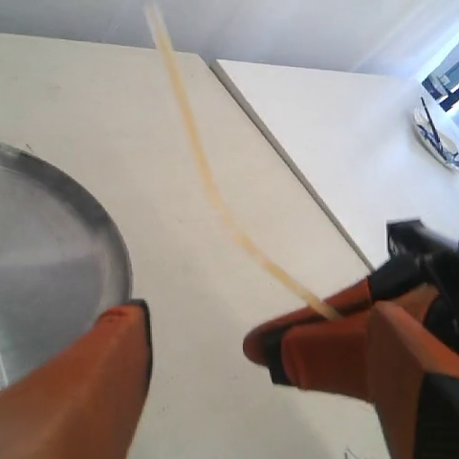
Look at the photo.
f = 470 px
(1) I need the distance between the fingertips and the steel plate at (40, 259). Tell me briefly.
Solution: About 36.5 cm from the steel plate at (40, 259).
